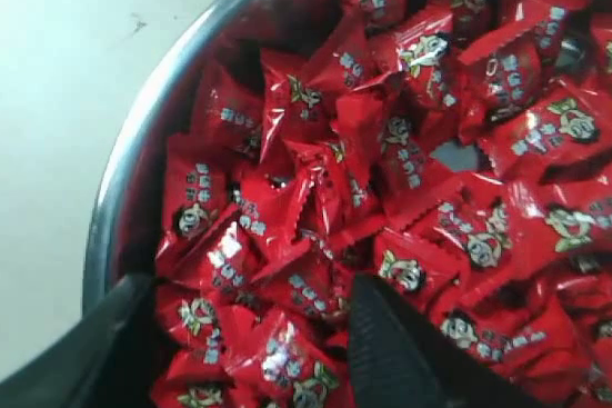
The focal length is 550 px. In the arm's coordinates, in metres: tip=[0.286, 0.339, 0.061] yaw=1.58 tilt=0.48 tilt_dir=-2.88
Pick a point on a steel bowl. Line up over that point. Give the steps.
Steel bowl: at (266, 9)
Where the gripper would land: (269, 289)
Offset right in the image ≈ -0.003 m
Offset up in the image ≈ 0.090 m
Image right, in the arm's axes = (cos(yaw), sin(yaw)) = (cos(1.58), sin(1.58)) = (-0.009, 1.000)
Image up, in the arm's axes = (-sin(yaw), cos(yaw)) = (-1.000, -0.009)
Move = offset right × image right + offset up × image up = -0.003 × (-0.009, 1.000) + 0.090 × (-1.000, -0.009) = (-0.090, -0.004) m
Goal = tip + move = (0.286, 0.339) + (-0.090, -0.004) = (0.196, 0.335) m
Distance to move = √((-0.090)² + (-0.004)²) = 0.090 m
Lined up already (within 0.02 m)? 0.090 ≥ 0.02, so no
